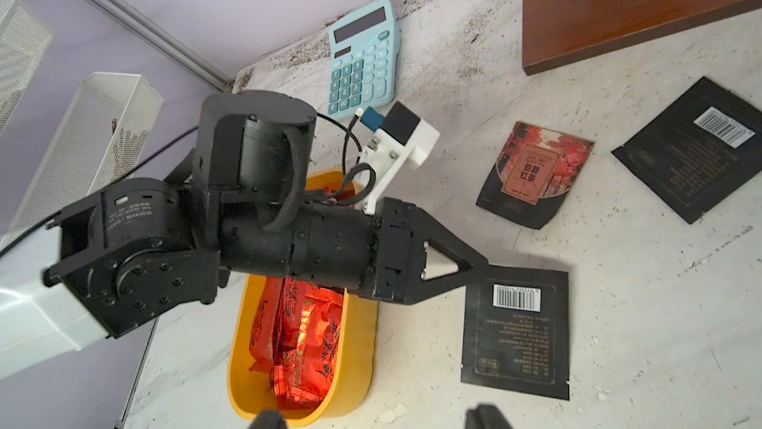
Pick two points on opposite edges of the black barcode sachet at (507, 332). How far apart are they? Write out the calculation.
Actual size ≈ 8.7 cm
Opposite edges: (463, 330), (568, 335)
Apparent size = sqrt((568 - 463)^2 + (335 - 330)^2) = 105 px
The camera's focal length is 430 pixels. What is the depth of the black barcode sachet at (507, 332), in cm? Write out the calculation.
Distance = focal length * actual size / apparent size = 430 * 8.7 / 105 = 35.6 cm
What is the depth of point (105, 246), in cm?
24.1
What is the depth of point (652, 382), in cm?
29.0
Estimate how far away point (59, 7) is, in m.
0.742
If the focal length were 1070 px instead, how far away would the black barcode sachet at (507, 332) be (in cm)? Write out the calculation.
Distance = focal length * actual size / apparent size = 1070 * 8.7 / 105 = 88.7 cm
